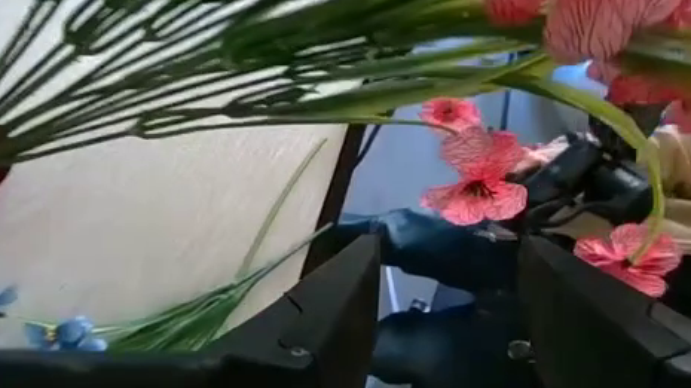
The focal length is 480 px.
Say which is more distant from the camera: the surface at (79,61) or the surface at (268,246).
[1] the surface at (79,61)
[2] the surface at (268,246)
[2] the surface at (268,246)
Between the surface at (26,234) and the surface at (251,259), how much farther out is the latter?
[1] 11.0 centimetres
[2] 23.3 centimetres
[1] 11.0 centimetres
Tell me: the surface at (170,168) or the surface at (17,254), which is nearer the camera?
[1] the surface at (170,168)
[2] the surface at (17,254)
[2] the surface at (17,254)
